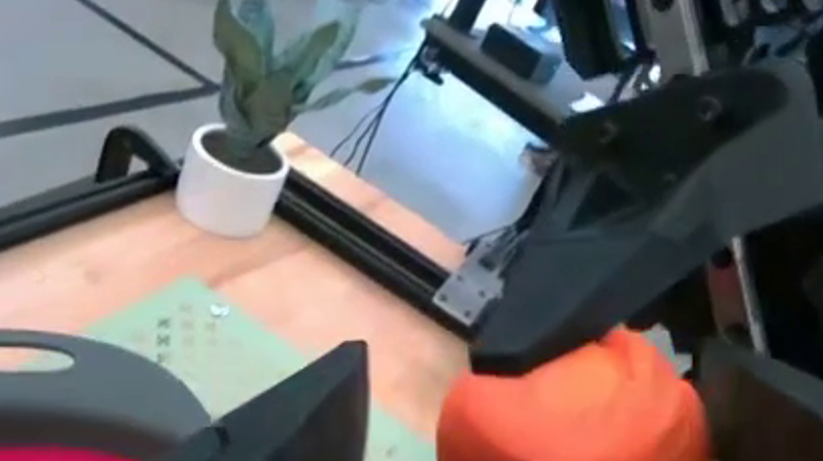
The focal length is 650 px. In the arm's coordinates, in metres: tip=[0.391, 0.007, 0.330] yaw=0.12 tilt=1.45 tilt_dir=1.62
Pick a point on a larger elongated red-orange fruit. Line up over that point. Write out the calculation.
Larger elongated red-orange fruit: pixel (573, 441)
Spot straight below the gripper: (533, 361)
Offset right in the image ≈ 0.000 m
Offset up in the image ≈ -0.024 m
Image right, in the arm's axes = (cos(yaw), sin(yaw)) = (cos(0.12), sin(0.12)) = (0.993, 0.120)
Image up, in the arm's axes = (-sin(yaw), cos(yaw)) = (-0.120, 0.993)
Move = offset right · image right + offset up · image up = 0.000 · (0.993, 0.120) + (-0.024) · (-0.120, 0.993) = (0.003, -0.024) m
New position = tip + move = (0.391, 0.007) + (0.003, -0.024) = (0.394, -0.017) m
Distance to move = √(0.003² + (-0.024)²) = 0.024 m
Lined up already (within 0.02 m)? 0.024 ≥ 0.02, so no
